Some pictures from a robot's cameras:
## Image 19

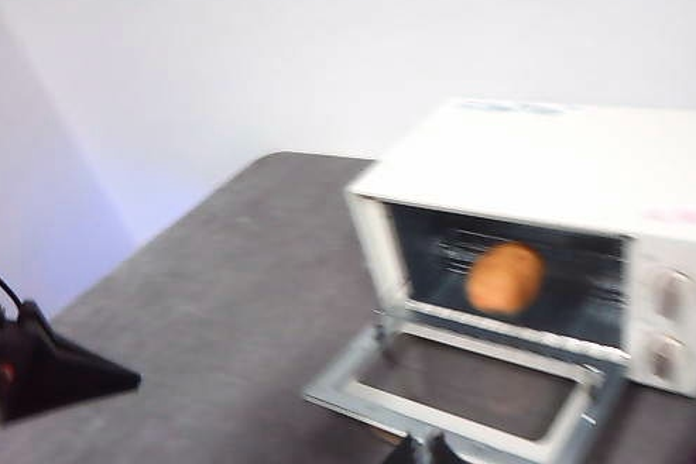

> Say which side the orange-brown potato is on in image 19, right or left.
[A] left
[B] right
B
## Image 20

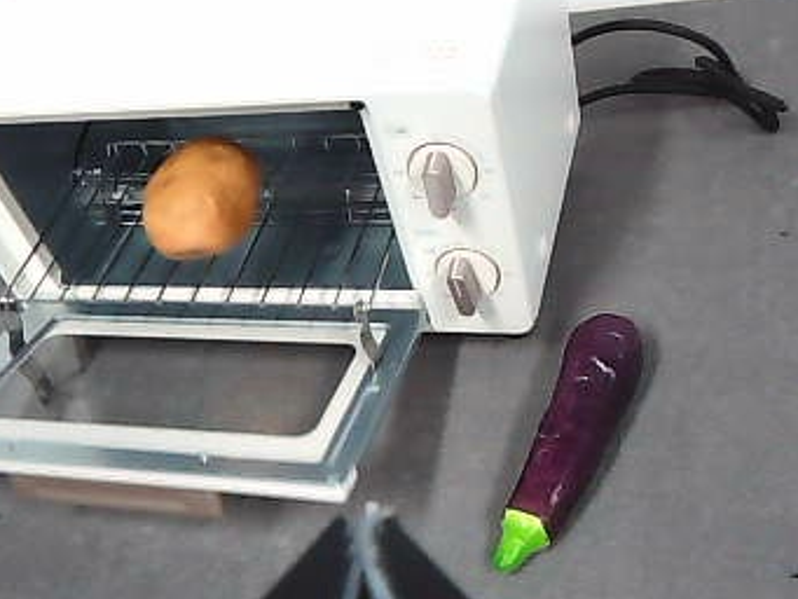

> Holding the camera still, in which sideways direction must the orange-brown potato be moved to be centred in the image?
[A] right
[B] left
A
